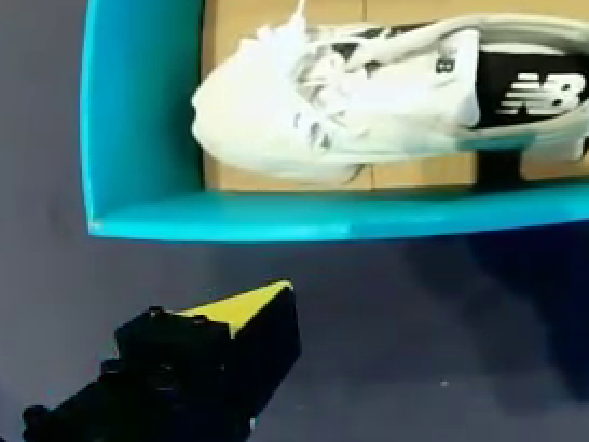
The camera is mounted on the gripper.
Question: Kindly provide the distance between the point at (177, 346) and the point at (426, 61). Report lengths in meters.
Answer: About 0.190 meters.

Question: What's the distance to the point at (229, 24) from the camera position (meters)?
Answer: About 0.353 meters.

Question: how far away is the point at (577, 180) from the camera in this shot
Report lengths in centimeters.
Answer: About 27.6 centimeters.

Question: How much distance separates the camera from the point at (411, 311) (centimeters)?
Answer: About 33.7 centimeters.

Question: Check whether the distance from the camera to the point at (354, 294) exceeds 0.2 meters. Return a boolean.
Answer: True

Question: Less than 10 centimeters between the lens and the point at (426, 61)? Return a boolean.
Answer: False

